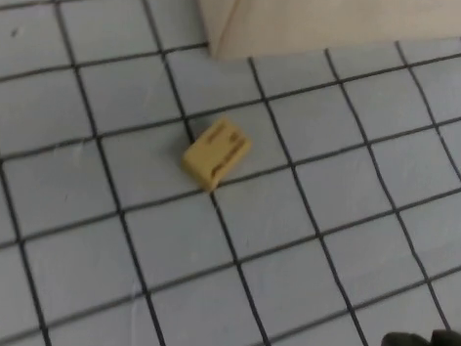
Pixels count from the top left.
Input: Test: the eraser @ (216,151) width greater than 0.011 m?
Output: Yep.
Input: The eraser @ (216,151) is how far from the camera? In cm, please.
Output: About 31.6 cm.
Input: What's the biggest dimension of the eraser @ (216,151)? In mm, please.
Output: About 38 mm.
